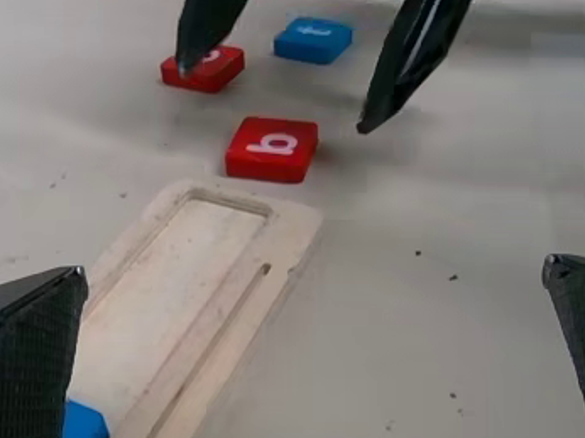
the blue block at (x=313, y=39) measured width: 3.5 cm.
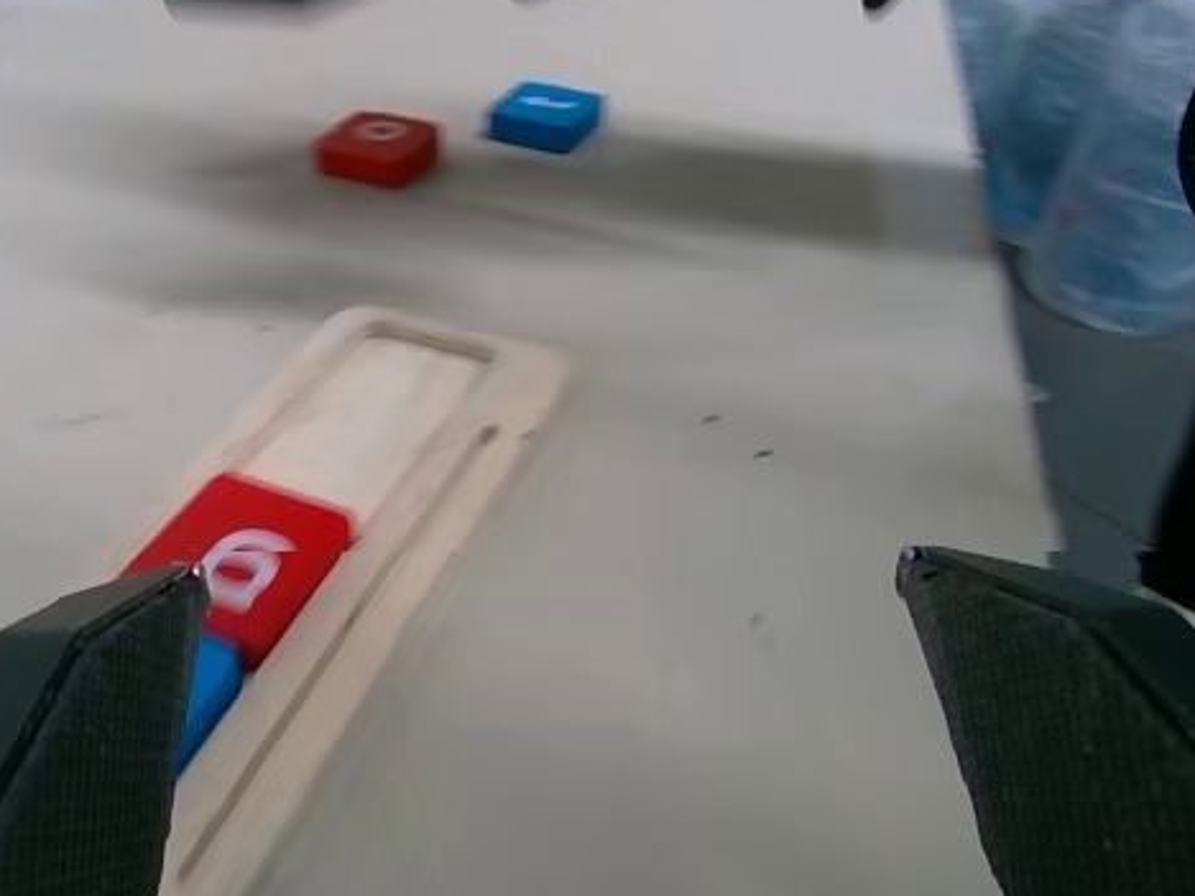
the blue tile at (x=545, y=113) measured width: 3.6 cm.
